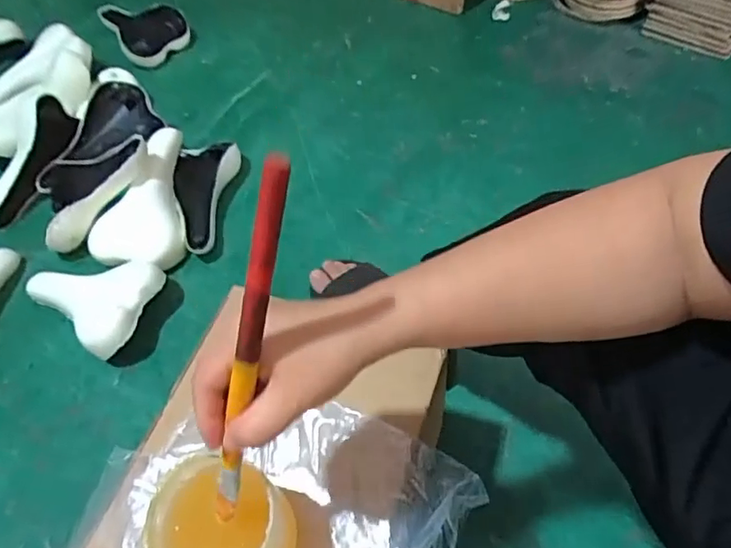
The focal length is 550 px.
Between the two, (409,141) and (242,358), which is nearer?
(242,358)

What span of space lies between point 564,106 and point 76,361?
100.2 cm

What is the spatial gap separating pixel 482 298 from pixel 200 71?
107.4cm

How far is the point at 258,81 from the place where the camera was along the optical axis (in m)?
1.216

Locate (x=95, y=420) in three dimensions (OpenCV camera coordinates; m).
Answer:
(-0.390, 0.211, 0.785)

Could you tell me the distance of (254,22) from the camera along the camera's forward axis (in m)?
1.221

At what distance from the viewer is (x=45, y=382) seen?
824 millimetres

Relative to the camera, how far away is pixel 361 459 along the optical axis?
484 millimetres

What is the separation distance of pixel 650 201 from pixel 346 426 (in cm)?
31.7

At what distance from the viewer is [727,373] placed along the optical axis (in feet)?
1.118

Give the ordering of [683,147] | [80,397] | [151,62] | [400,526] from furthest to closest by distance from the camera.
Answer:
[151,62], [683,147], [80,397], [400,526]

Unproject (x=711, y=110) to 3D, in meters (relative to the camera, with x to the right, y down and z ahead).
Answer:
(0.675, -0.318, 1.076)

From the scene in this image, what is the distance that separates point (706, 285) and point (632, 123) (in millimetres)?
917

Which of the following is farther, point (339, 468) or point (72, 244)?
point (72, 244)

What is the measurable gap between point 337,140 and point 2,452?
29.95 inches

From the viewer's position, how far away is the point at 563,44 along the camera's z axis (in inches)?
46.83

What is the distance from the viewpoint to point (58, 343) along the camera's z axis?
855 millimetres

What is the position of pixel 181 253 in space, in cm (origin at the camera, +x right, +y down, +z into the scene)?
(-30.3, -3.4, 90.6)

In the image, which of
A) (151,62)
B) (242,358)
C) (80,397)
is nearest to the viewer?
(242,358)

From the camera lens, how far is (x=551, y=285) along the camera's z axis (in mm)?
315

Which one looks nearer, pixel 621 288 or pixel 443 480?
pixel 621 288

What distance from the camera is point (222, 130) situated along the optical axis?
1.121 m

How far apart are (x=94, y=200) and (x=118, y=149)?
0.321 feet
